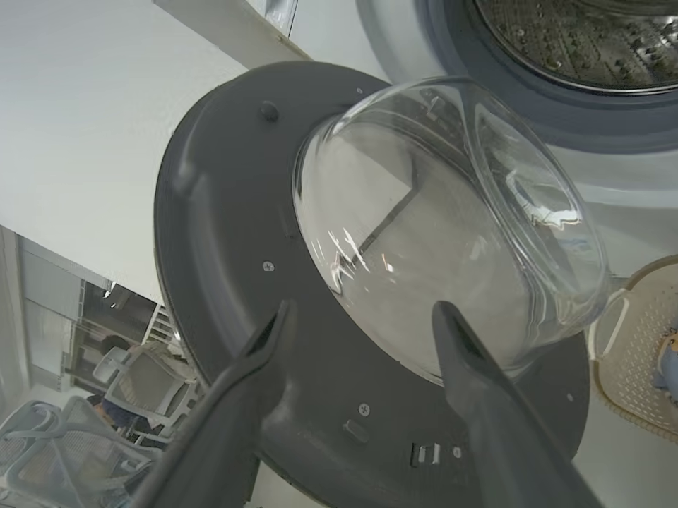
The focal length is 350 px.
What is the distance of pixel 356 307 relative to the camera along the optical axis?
0.203m

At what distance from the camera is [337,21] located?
40.4 centimetres

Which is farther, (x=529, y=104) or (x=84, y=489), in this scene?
(x=84, y=489)

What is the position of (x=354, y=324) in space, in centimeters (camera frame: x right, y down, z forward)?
(1.0, 4.3, 20.6)

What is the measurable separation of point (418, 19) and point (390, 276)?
31.4cm

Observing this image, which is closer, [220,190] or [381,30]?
[220,190]

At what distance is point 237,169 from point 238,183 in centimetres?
1.1

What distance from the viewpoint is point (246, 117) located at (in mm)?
240

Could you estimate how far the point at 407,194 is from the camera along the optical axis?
214 millimetres

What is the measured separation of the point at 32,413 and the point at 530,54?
136.3 cm

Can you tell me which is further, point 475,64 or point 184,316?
point 475,64

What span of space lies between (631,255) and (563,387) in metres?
0.437

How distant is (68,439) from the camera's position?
91.3cm

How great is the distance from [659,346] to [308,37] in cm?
64.1

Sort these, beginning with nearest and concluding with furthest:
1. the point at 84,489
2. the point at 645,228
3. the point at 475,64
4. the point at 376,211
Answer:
the point at 376,211 → the point at 475,64 → the point at 645,228 → the point at 84,489

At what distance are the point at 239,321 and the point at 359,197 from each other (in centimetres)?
9.9

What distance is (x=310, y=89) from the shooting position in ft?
0.921

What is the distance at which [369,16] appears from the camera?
384 mm

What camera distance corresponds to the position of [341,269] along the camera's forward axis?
203 millimetres

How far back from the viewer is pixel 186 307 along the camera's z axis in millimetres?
180

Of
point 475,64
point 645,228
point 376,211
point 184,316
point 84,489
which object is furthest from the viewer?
point 84,489

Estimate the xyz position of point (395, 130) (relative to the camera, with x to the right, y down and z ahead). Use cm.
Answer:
(3.6, -7.8, 21.9)

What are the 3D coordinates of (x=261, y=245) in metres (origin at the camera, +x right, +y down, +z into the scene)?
(-0.044, -0.004, 0.202)
